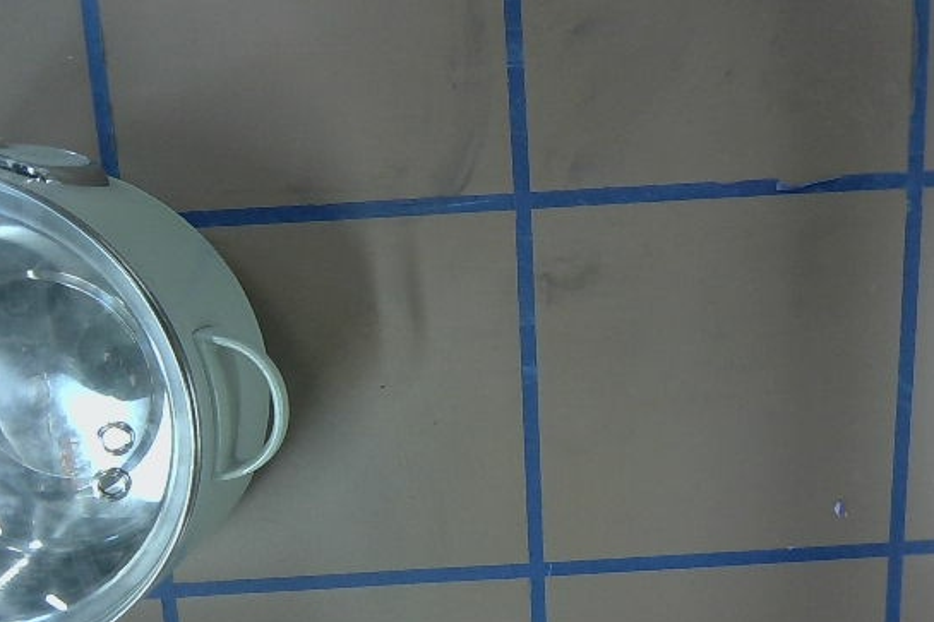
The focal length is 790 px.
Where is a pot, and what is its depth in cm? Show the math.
Location: (113, 391)
Edge pixels: (113, 179), (113, 621)
Apparent span = 621 - 179 = 442 px
Actual span ≈ 22.4 cm
Distance from the camera = focal length × actual span / apparent span = 790 × 22.4 / 442 = 40.0 cm
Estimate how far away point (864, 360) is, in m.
0.500
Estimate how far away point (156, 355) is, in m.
0.357
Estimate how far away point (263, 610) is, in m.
0.527
